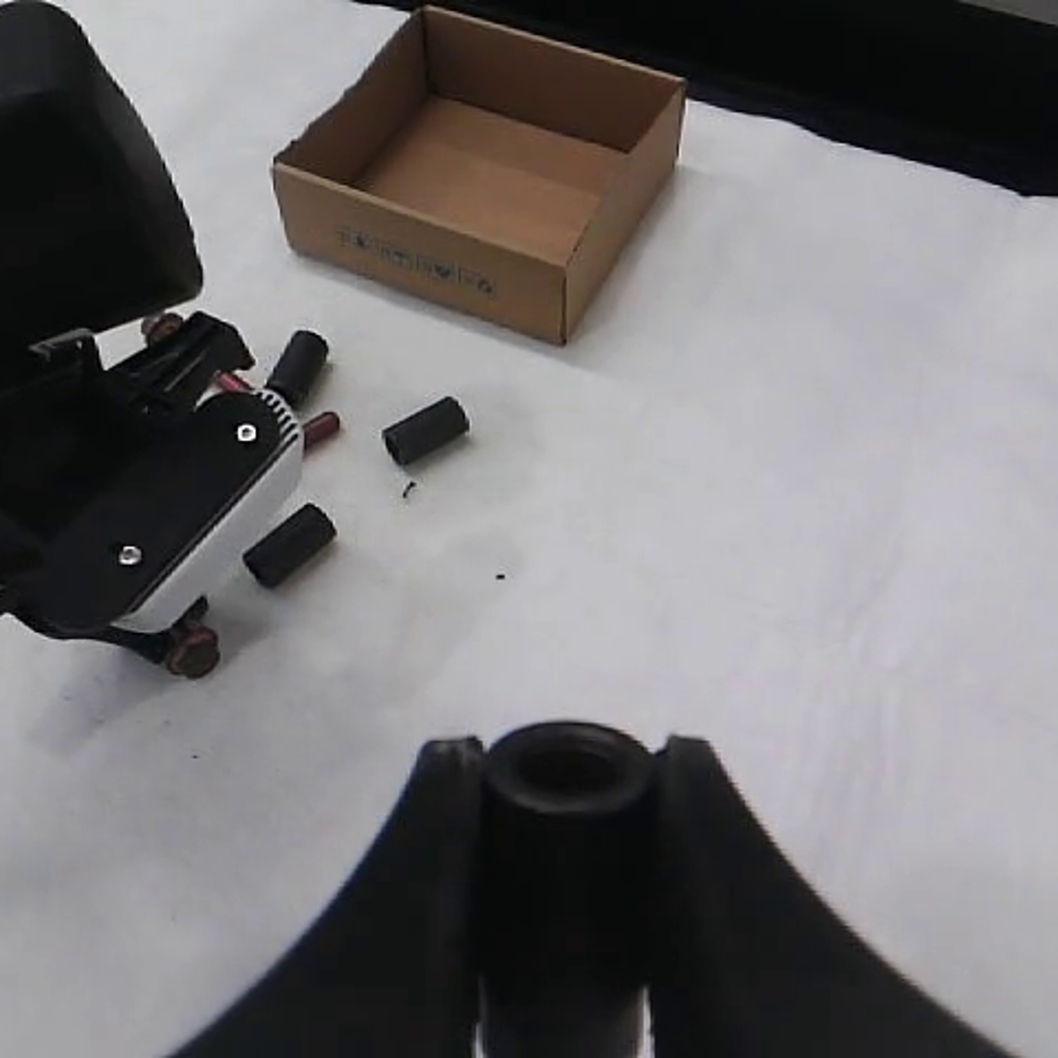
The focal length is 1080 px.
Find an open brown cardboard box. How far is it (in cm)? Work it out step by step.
Position in the image: (428, 256)
Opposite edges: (326, 110), (647, 221)
Apparent size = sqrt((647 - 326)^2 + (221 - 110)^2) = 340 px
Actual size: about 16.0 cm
Distance from the camera = focal length * actual size / apparent size = 1080 * 16.0 / 340 = 50.8 cm
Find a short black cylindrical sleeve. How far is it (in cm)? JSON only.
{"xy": [560, 871], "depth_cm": 10.0}
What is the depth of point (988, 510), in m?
0.43
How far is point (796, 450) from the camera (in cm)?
44.7
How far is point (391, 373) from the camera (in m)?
0.47
